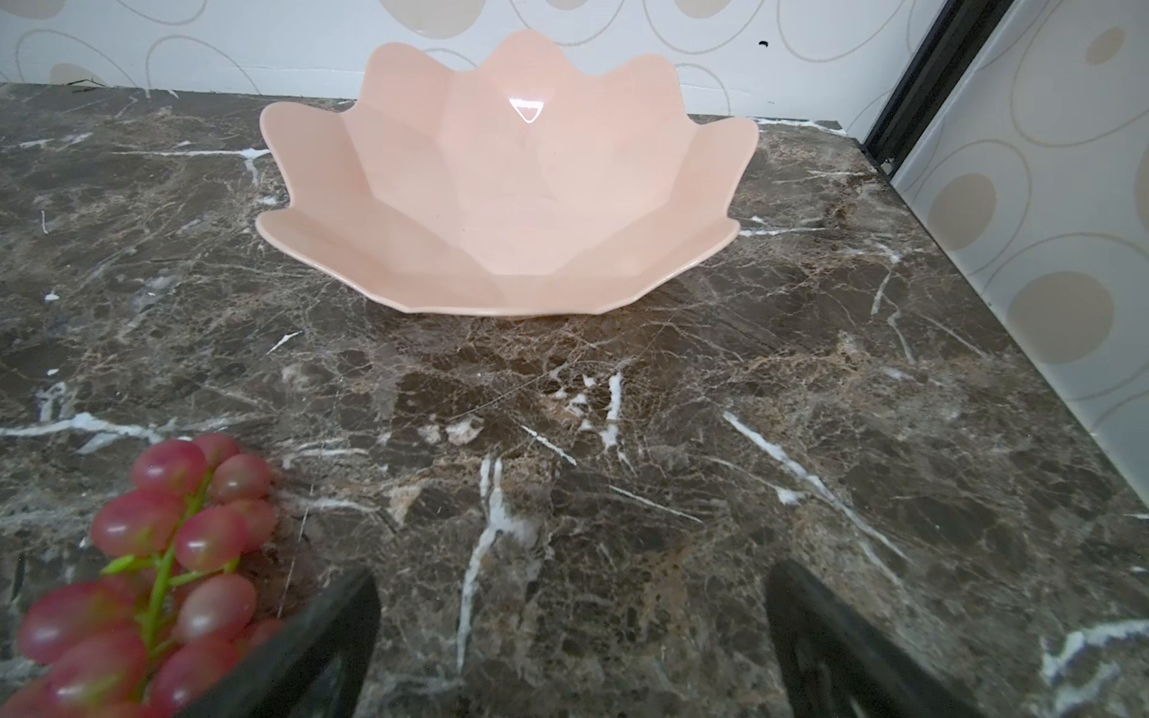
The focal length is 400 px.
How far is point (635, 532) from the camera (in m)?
0.162
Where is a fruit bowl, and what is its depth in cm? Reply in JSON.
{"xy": [516, 188], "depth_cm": 28.7}
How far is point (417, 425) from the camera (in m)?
0.185
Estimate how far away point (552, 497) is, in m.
0.168
